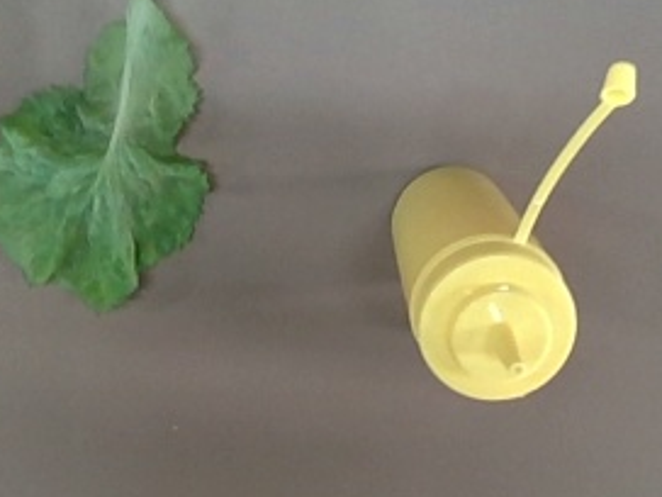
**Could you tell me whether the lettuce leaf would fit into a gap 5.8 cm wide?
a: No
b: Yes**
a

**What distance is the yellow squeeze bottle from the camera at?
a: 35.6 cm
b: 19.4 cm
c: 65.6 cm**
a

